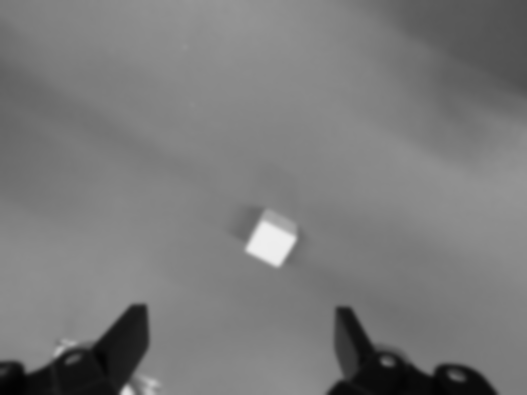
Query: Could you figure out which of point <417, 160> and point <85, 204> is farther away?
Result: Point <85, 204>.
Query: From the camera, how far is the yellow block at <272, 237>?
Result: 40.3 cm.
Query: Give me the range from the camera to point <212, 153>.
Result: 42.8 cm.
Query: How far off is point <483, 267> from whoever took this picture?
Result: 43.9 cm.
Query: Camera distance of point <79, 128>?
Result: 43.6 cm.
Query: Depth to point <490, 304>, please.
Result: 45.5 cm.
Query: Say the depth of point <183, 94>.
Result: 40.8 cm.
